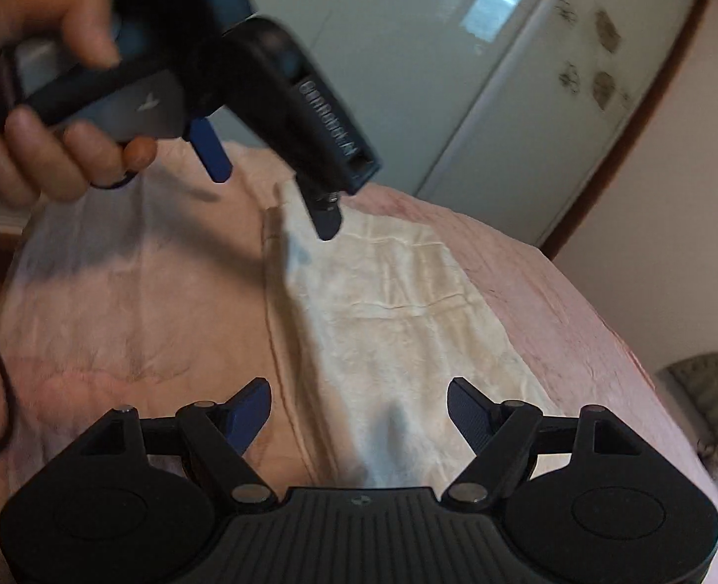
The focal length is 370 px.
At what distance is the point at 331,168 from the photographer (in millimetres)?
147

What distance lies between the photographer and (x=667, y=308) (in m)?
0.992

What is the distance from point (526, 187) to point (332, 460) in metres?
1.228

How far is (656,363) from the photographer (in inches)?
39.36

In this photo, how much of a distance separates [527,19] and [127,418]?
1030 millimetres

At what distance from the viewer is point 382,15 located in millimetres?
574

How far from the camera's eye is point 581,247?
1.307m

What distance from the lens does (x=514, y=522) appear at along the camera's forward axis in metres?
0.046

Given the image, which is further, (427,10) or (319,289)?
(427,10)

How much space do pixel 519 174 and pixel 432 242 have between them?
3.001ft

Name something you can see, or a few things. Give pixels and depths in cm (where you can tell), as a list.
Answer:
- black cable (0,370)
- bed cover (117,313): 14.5 cm

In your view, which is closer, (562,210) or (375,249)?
(375,249)

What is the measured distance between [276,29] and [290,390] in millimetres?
152

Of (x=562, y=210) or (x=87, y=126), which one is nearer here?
(x=87, y=126)

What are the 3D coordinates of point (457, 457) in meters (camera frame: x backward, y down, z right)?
(-0.181, 0.089, 0.053)

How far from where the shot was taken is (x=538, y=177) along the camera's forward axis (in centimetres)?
112.6

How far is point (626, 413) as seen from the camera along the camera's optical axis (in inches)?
14.71

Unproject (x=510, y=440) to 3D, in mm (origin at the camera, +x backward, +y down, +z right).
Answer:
(-74, 33, 34)
